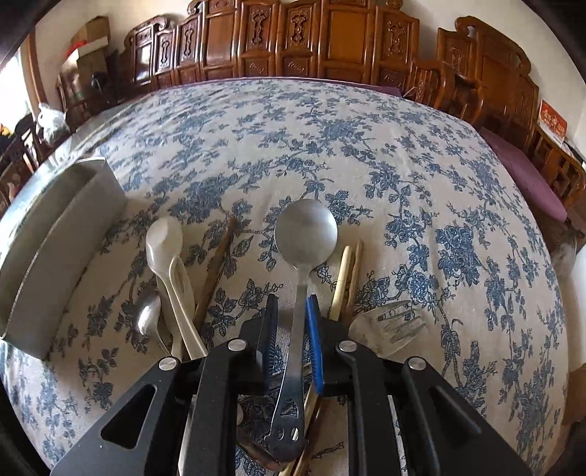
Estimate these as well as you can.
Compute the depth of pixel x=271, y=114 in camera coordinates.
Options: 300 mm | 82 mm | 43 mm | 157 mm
300 mm
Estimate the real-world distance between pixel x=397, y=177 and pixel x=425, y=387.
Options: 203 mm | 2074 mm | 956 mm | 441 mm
203 mm
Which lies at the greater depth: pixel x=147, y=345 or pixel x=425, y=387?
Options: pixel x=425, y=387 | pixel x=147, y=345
pixel x=147, y=345
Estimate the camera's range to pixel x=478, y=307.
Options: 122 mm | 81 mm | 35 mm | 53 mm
122 mm
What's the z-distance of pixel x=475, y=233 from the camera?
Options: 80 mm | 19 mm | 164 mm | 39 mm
164 mm
